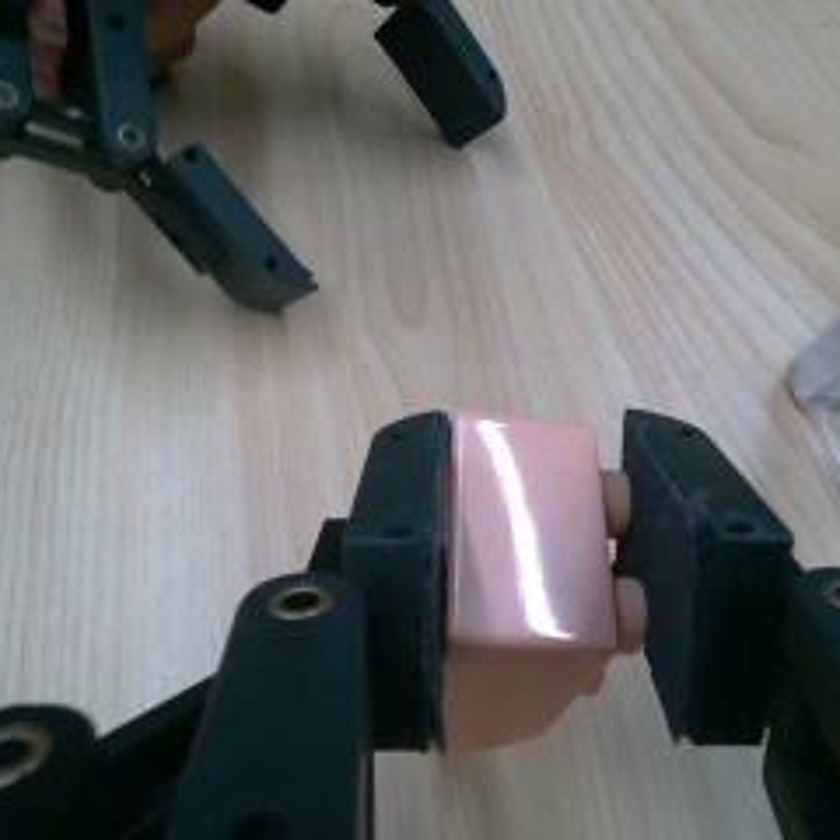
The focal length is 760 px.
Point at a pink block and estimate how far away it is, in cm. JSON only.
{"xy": [530, 603], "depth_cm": 8.2}
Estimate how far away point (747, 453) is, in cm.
17.0
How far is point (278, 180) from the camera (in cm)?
21.7
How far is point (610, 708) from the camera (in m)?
0.138
